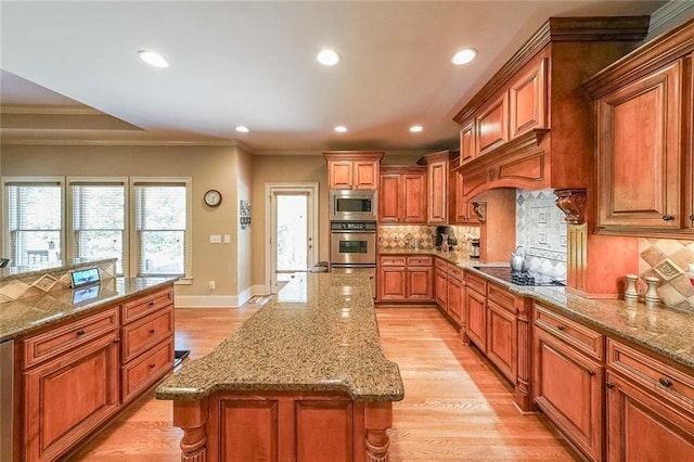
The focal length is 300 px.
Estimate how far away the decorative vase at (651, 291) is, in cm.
182.1
